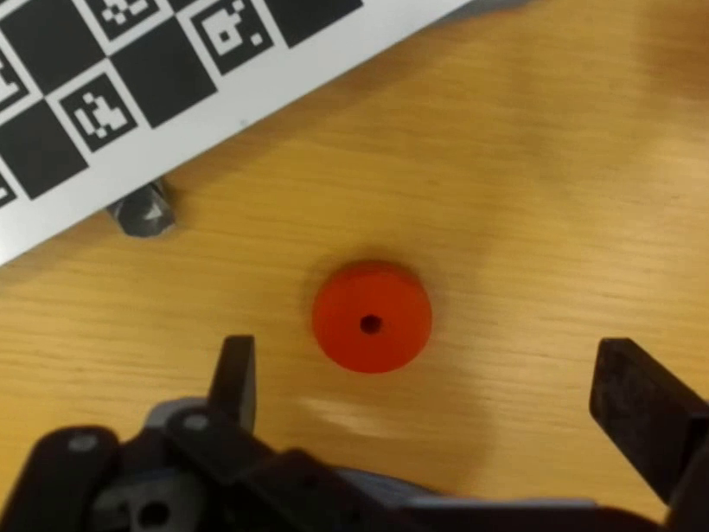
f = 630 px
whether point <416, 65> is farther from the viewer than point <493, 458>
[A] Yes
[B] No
[B] No
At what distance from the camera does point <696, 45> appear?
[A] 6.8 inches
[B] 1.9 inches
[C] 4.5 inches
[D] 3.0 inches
[A] 6.8 inches
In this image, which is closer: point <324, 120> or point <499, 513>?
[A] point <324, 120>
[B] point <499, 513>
[B] point <499, 513>
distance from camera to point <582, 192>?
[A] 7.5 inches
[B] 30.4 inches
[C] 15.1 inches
[A] 7.5 inches
